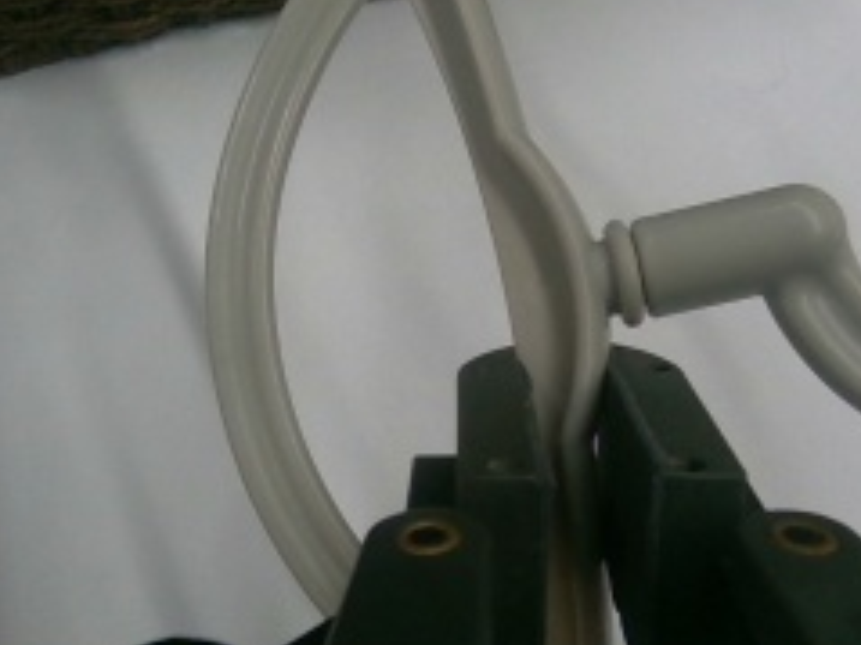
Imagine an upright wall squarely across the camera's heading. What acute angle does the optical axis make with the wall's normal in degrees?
Approximately 62°
